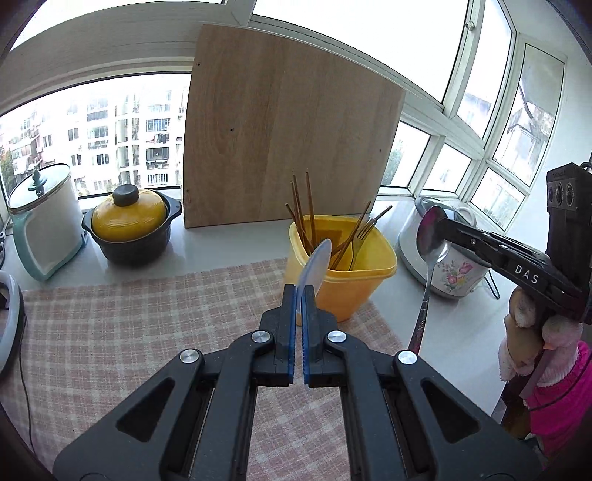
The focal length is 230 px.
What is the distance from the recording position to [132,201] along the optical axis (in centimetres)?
30.1

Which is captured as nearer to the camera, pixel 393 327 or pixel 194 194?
pixel 393 327

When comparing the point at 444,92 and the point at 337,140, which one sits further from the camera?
the point at 444,92

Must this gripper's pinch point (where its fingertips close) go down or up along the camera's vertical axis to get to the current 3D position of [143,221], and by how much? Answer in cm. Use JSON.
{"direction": "up", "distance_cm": 5.4}

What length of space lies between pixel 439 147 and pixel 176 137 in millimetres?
1005

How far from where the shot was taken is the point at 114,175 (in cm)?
40.2

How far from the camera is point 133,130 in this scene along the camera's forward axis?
14.65 inches

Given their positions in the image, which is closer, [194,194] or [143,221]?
[143,221]

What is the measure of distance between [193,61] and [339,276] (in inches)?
17.69

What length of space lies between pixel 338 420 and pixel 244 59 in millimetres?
585

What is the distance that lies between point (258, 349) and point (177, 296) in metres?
0.305

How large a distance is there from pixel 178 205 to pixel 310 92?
344mm

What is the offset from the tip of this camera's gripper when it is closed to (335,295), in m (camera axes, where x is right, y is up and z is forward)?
(0.049, -0.042, 0.146)

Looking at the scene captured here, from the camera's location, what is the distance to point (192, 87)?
30.3 cm

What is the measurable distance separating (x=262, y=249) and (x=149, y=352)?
291 millimetres

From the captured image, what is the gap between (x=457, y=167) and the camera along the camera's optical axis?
1.147 m

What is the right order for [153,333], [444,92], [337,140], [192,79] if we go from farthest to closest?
[444,92] → [337,140] → [192,79] → [153,333]

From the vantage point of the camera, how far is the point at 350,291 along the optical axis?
0.277m

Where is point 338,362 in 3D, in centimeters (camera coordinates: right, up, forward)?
(1.4, -4.4, 6.9)

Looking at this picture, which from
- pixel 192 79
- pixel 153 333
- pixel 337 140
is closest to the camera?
pixel 153 333

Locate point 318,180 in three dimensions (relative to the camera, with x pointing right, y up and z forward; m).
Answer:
(0.053, 0.132, 0.544)

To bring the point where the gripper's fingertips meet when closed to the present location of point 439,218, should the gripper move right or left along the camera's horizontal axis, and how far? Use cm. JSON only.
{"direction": "right", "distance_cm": 12.7}

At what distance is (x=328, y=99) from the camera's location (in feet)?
1.419

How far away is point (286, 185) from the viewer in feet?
1.675

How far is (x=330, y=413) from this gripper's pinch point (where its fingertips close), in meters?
0.230

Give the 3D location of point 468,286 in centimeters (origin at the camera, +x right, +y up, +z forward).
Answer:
(40.2, -12.2, 41.1)

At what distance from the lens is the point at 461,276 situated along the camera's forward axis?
400 millimetres
